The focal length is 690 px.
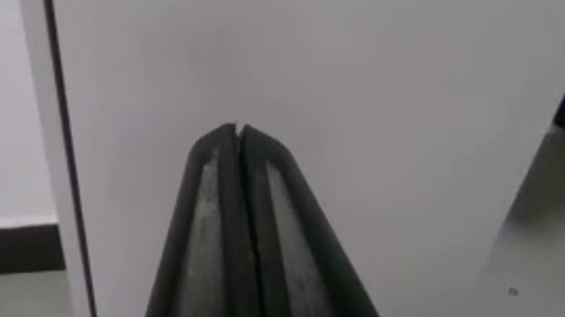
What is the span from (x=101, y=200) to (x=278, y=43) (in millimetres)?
120

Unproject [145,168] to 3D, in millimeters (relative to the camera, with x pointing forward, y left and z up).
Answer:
(340, 69, -5)

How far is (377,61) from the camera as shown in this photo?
0.334m

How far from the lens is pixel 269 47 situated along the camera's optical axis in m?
0.313

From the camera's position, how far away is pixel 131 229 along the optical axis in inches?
14.37

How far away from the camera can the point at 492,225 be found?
0.446m

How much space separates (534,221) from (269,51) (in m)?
0.531

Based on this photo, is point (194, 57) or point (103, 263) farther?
point (103, 263)

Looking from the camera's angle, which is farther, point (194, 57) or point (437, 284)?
point (437, 284)

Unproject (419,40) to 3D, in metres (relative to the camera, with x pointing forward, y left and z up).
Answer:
(0.333, -0.061, 0.054)

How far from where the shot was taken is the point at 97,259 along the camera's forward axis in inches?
14.68

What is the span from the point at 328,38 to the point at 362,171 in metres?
0.091

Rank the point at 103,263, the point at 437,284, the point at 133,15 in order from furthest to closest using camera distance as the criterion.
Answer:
the point at 437,284, the point at 103,263, the point at 133,15

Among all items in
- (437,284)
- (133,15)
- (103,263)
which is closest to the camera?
(133,15)

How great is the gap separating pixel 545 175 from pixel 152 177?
0.576 metres

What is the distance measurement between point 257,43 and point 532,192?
55.8cm

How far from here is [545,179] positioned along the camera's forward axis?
0.797 meters

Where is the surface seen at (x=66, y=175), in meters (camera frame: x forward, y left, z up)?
(0.322, 0.105, -0.008)

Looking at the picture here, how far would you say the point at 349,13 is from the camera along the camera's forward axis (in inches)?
12.29

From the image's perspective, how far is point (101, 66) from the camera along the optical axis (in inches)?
11.56

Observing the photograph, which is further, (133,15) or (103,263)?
(103,263)

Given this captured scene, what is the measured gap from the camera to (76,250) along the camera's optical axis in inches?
14.30

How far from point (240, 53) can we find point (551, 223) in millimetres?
549
